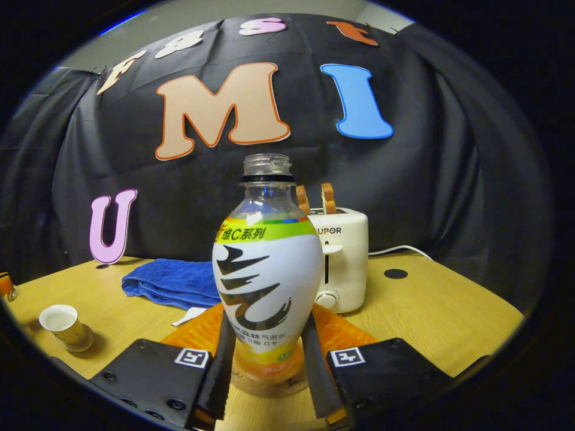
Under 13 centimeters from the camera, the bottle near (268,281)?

Yes

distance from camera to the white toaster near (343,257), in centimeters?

25 centimeters

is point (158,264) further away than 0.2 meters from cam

Yes

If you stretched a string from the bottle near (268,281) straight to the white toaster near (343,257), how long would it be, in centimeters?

19 centimeters

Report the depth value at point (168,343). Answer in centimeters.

7 centimeters

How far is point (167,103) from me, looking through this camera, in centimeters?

43 centimeters

